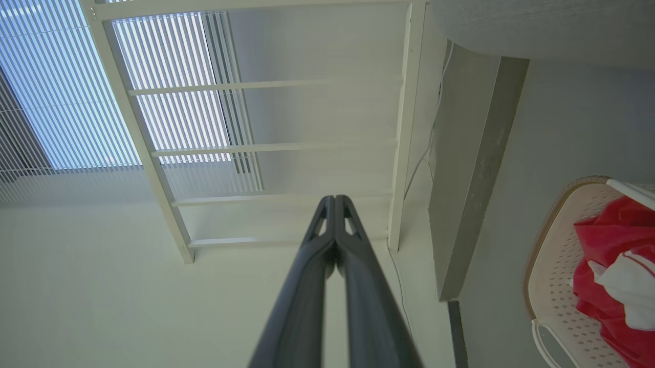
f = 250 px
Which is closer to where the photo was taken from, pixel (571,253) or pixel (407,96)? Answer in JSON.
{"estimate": "pixel (571,253)"}
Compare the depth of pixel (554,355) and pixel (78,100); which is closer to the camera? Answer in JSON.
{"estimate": "pixel (554,355)"}
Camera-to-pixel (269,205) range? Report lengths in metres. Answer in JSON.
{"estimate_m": 1.134}
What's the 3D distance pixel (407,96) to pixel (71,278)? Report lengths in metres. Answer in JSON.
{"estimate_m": 1.573}
